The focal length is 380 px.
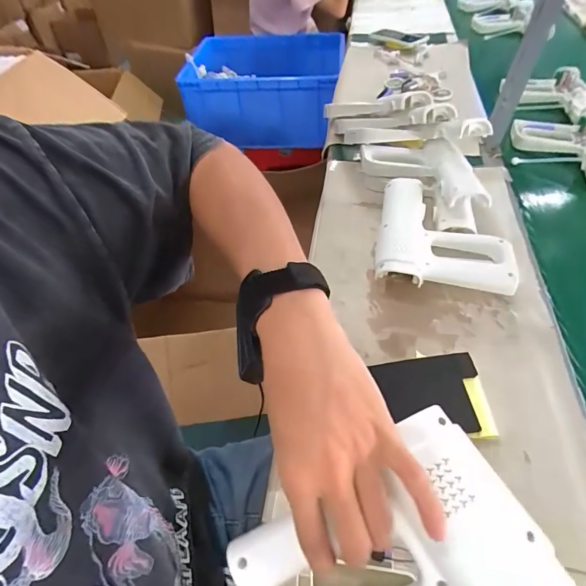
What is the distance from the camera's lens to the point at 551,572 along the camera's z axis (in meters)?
0.22

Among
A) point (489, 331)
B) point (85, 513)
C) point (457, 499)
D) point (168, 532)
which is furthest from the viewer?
point (489, 331)

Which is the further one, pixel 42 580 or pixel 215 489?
pixel 215 489

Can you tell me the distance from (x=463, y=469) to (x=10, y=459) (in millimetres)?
277

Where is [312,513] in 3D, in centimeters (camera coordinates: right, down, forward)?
(1.1, 12.6, 21.5)

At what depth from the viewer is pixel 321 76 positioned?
45.17 inches

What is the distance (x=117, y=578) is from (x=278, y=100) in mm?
1227

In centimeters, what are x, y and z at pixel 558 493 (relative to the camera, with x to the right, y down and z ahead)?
(27.0, 20.4, 38.2)

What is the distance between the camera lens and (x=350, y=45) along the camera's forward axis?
3.936 ft

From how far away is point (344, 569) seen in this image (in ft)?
1.15

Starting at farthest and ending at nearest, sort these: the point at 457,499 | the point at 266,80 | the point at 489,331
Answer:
the point at 266,80 → the point at 489,331 → the point at 457,499

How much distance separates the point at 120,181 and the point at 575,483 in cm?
51.9

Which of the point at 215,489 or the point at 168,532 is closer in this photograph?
the point at 168,532

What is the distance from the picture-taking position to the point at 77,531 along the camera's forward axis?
0.862ft

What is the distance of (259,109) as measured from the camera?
1.22 m

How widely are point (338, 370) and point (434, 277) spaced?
1.144ft

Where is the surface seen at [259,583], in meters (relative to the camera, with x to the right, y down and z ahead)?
(-0.022, 0.188, 0.243)

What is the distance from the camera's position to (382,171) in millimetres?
673

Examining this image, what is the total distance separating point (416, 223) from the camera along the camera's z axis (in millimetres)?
583

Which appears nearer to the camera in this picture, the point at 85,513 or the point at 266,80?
the point at 85,513

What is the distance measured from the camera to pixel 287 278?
256 millimetres

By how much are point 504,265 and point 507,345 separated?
0.11 m

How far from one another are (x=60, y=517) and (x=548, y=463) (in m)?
0.46
